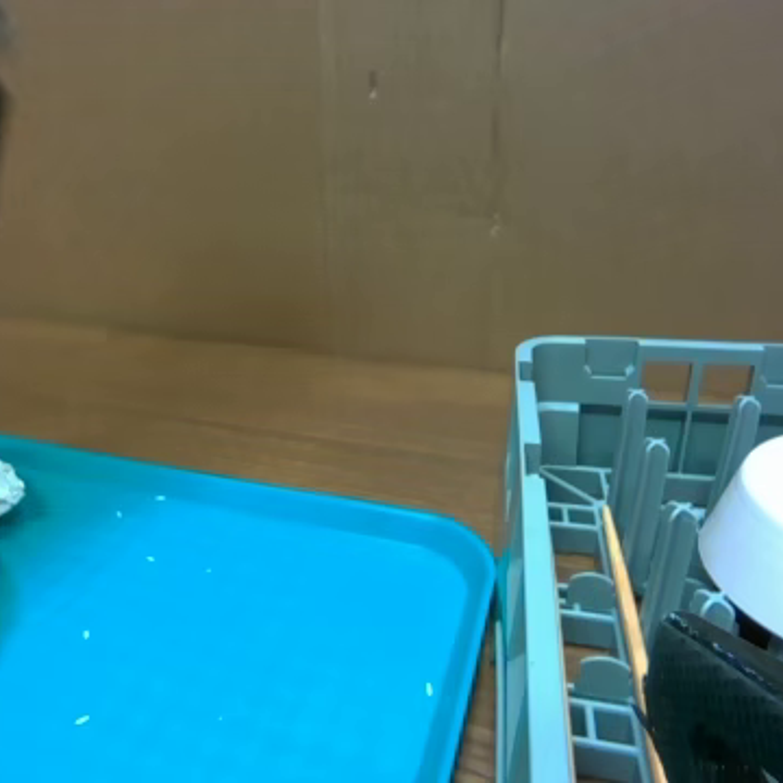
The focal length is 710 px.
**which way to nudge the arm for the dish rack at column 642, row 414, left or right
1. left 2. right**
2

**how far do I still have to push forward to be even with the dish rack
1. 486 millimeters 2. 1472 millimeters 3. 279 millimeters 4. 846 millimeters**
3

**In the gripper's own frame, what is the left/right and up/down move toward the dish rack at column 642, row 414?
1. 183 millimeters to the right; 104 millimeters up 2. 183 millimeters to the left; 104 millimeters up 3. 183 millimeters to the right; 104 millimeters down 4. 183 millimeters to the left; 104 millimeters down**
3

